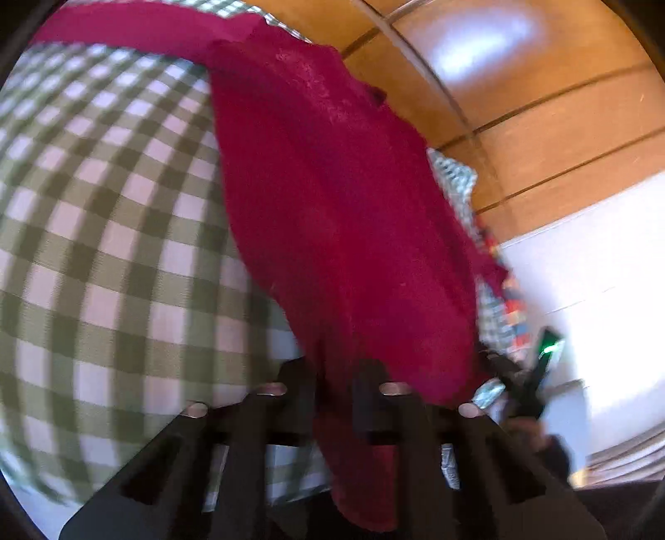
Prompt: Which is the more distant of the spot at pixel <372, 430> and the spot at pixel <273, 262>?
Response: spot at pixel <273, 262>

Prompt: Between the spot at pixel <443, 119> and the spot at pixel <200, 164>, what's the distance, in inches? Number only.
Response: 25.1

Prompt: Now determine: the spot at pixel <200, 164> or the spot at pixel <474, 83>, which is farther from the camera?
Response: spot at pixel <474, 83>

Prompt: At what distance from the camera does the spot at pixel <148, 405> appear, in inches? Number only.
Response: 2.8

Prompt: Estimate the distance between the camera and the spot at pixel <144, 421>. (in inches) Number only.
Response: 2.6

